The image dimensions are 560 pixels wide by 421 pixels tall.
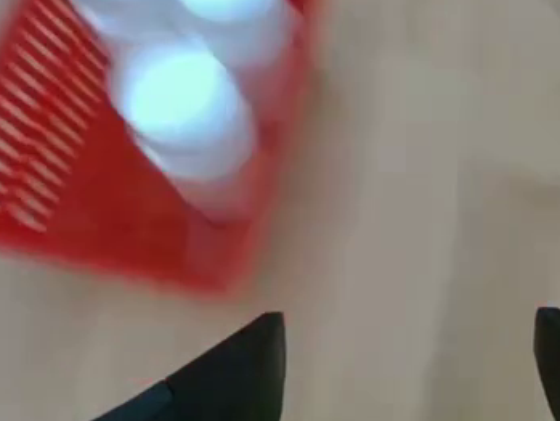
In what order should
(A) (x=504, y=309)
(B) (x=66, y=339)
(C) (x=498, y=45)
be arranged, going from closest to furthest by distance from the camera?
(A) (x=504, y=309) → (B) (x=66, y=339) → (C) (x=498, y=45)

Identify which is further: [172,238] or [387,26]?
[387,26]

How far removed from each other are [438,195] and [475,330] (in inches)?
2.39

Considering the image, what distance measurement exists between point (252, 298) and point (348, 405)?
59 mm

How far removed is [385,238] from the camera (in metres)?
0.221

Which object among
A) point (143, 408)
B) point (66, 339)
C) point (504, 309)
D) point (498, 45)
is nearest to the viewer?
point (143, 408)

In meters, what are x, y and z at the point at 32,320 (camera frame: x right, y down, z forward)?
(-0.101, 0.046, 0.229)

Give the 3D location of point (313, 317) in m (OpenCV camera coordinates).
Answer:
(0.014, 0.044, 0.214)

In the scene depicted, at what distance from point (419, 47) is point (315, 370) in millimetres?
160

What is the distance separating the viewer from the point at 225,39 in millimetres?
188

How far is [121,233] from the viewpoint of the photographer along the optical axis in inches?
9.17

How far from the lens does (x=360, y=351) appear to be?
0.207 metres

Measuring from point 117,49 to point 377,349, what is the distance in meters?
0.158

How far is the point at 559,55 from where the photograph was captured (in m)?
0.239

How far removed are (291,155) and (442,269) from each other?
85 mm

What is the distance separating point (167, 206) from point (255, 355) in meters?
0.159

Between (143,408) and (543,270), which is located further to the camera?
(543,270)

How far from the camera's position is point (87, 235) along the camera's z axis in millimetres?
234

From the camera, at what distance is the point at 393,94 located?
24.4 centimetres

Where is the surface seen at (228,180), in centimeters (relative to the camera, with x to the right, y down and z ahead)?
(-1.7, -1.0, 18.7)

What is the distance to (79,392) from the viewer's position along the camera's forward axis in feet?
0.710

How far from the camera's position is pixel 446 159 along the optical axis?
229mm
